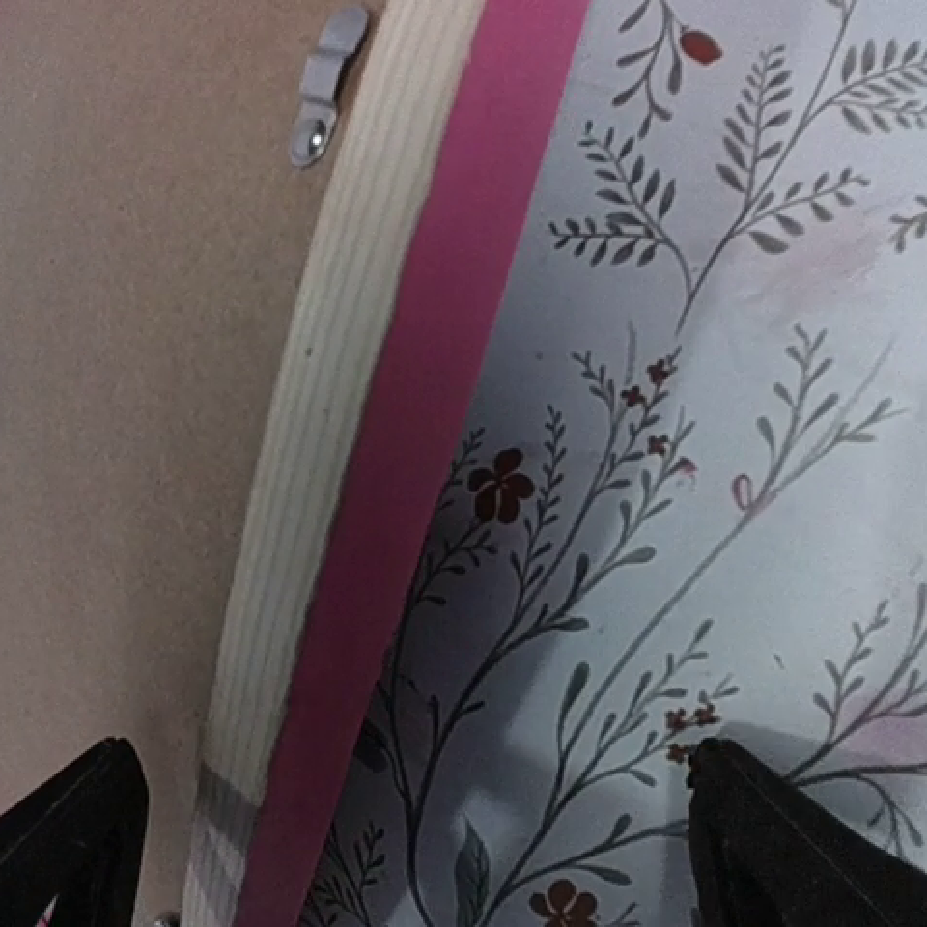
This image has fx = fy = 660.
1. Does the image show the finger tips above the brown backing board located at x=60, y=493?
No
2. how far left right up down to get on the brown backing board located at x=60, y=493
Left: 8.6 centimeters / up: 1.7 centimeters
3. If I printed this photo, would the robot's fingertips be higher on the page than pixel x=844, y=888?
Yes
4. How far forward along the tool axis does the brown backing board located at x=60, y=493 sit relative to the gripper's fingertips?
6.3 centimeters
